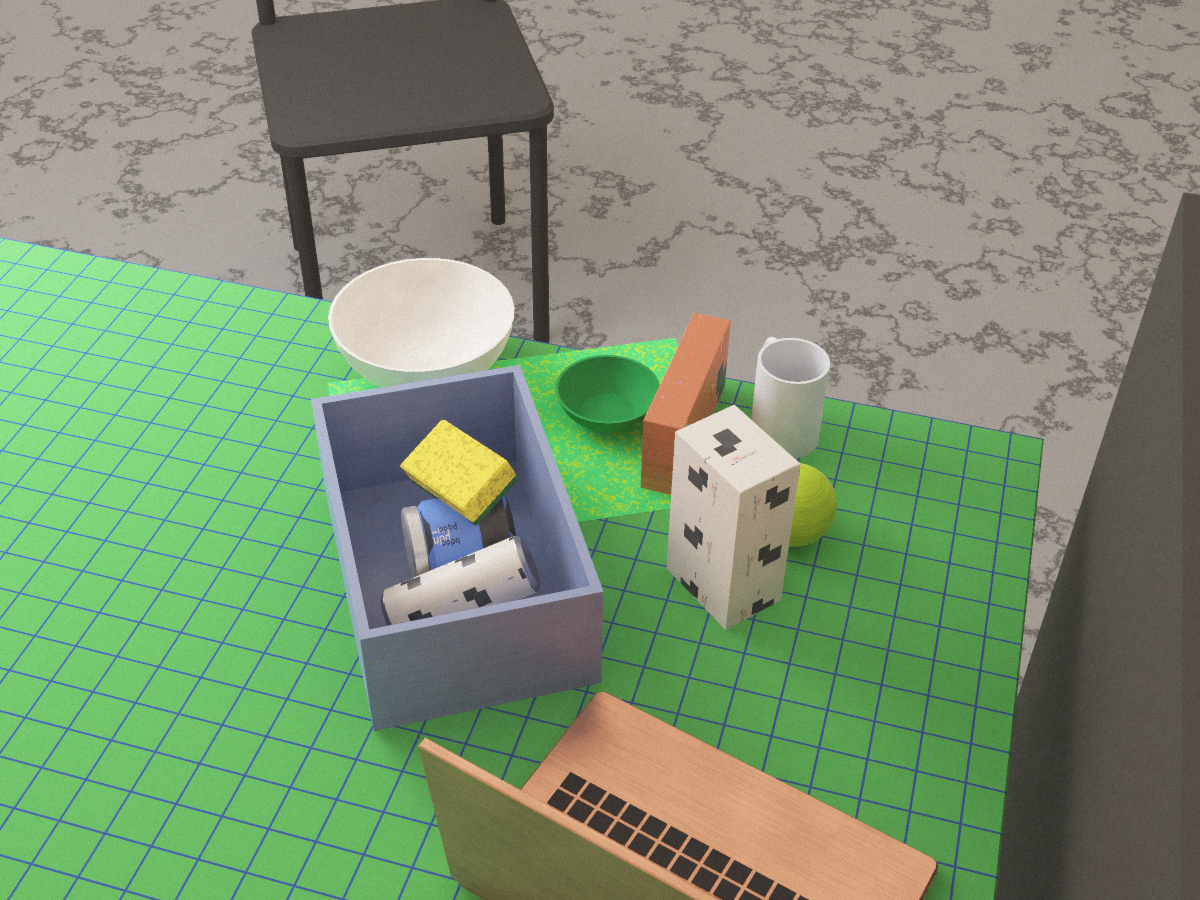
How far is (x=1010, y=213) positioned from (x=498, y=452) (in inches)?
69.81

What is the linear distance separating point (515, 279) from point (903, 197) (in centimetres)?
81.4

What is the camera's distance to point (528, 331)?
2644 millimetres

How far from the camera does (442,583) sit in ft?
4.236

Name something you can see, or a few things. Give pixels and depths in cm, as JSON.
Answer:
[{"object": "bowl", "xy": [606, 392], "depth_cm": 158.1}, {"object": "sponge", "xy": [460, 471], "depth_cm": 133.4}]

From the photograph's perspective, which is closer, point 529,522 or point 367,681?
point 367,681

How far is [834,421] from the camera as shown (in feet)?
5.116

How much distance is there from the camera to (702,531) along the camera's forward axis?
1.313 m

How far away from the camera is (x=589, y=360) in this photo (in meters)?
1.573

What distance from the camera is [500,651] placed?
123.7cm

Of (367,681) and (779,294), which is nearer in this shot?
(367,681)

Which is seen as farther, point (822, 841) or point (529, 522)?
point (529, 522)

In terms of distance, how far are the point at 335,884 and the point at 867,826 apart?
421 mm

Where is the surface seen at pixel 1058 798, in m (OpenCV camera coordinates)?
(0.410, 0.311, 1.332)

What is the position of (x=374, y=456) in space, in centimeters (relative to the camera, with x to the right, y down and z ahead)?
(-21.9, 0.6, 144.9)

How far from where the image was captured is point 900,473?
59.16 inches

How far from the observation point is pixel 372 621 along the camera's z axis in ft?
4.419

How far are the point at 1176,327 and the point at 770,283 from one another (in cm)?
155.9
